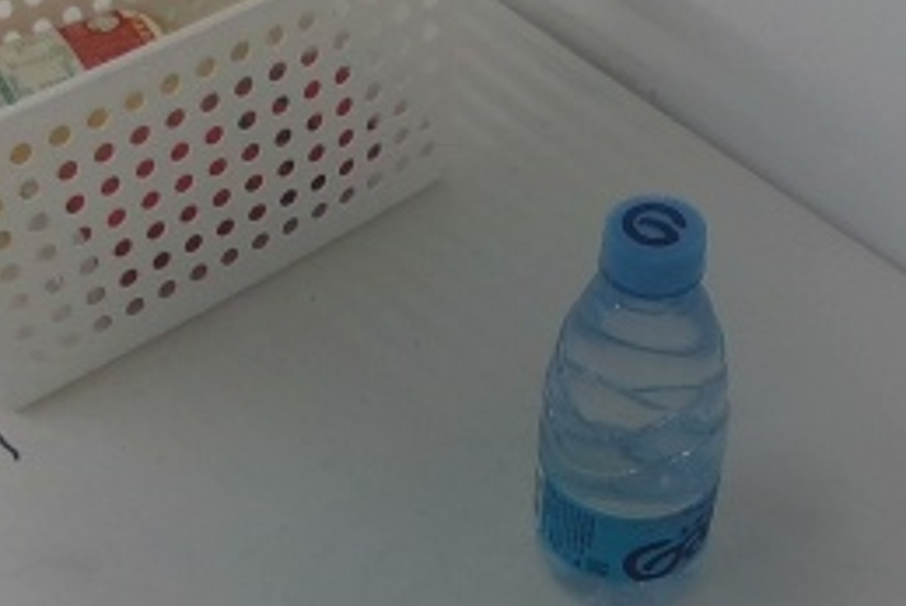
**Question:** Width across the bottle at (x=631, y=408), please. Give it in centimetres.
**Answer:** 6.1cm

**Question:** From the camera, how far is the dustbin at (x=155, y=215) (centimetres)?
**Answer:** 61.9cm

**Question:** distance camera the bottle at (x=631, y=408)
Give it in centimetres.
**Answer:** 50.4cm

